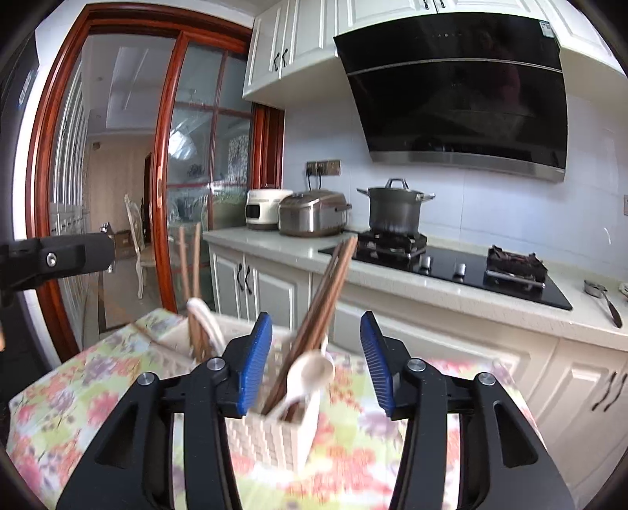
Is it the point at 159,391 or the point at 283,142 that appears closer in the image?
the point at 159,391

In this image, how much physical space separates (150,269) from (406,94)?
3.669 m

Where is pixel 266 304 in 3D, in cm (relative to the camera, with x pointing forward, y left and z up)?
(96.9, 20.1, -18.6)

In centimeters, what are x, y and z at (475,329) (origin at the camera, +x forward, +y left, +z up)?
(45.4, -36.7, -16.2)

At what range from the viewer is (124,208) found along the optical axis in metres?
4.091

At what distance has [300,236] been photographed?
1077 millimetres

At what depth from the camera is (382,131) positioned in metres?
0.924

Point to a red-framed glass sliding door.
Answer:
(169, 195)

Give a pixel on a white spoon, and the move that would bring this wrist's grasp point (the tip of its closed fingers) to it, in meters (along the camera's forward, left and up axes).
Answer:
(310, 373), offset (0.057, 0.005, -0.058)

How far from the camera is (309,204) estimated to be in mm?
1016

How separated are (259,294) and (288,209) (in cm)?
39.5

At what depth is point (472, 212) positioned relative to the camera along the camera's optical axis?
878 mm

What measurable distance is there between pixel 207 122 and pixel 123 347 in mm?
1376

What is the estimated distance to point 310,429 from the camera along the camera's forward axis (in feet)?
0.646

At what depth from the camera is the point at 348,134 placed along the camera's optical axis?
1208mm

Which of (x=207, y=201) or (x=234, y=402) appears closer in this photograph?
(x=234, y=402)

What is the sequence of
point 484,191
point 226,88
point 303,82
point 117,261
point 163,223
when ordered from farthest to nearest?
point 117,261
point 226,88
point 163,223
point 303,82
point 484,191

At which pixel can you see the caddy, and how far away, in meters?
(275, 436), 0.162 meters

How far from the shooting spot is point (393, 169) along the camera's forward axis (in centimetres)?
108.7

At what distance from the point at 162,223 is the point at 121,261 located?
11.681 feet
